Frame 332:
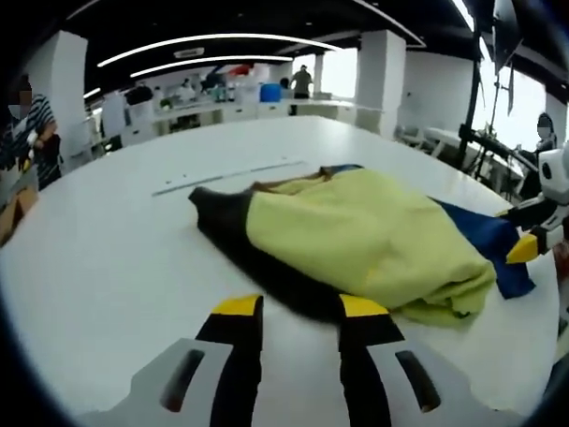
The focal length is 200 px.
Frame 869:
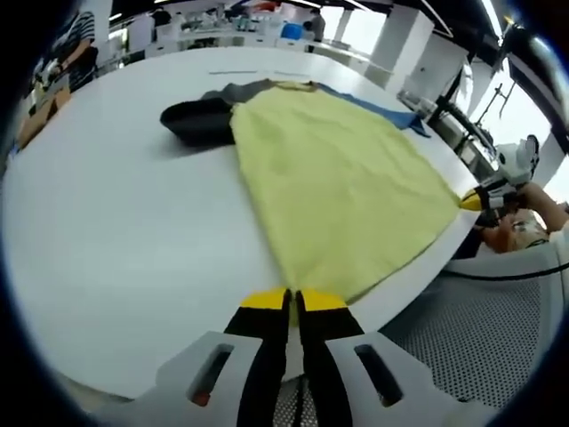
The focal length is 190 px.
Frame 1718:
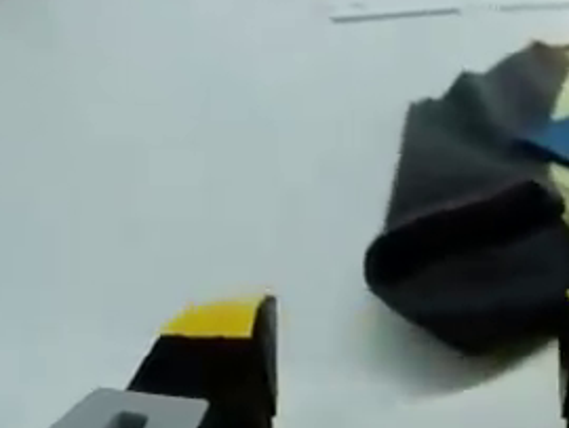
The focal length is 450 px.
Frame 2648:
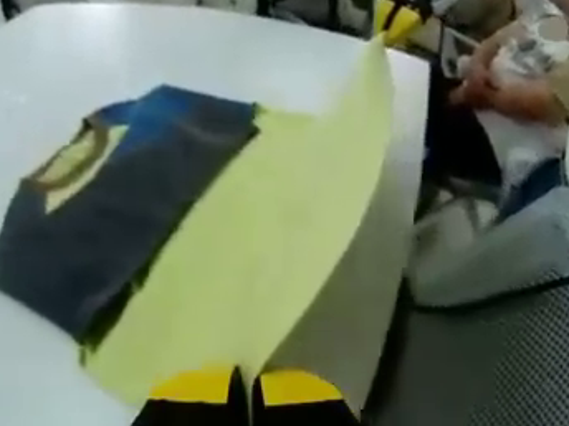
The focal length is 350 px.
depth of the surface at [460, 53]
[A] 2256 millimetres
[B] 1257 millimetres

B

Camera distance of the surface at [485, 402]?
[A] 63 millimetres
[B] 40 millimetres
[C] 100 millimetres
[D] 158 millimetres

D

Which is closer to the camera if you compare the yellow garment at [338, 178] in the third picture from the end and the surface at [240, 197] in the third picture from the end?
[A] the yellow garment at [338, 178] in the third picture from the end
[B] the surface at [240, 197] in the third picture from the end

B

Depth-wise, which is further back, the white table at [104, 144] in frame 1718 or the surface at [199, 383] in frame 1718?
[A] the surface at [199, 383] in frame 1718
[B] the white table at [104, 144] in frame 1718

B

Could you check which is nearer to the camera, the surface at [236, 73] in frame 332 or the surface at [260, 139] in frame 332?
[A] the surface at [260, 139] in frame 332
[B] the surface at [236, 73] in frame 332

A

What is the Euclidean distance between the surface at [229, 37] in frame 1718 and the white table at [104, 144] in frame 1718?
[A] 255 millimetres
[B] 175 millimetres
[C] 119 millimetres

B

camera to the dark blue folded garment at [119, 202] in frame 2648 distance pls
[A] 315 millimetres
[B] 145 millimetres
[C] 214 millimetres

A

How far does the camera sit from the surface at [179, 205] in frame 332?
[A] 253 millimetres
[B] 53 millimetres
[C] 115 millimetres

A

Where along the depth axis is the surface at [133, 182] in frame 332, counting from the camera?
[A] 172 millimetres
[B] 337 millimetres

B

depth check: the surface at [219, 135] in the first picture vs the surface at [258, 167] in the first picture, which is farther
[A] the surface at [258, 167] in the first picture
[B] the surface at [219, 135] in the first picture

B

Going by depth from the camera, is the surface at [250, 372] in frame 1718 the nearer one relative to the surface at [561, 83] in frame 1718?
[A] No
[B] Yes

B

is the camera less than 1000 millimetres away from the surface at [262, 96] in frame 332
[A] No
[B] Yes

A

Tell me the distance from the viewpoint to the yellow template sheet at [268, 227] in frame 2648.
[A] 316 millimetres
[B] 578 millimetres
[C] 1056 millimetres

A

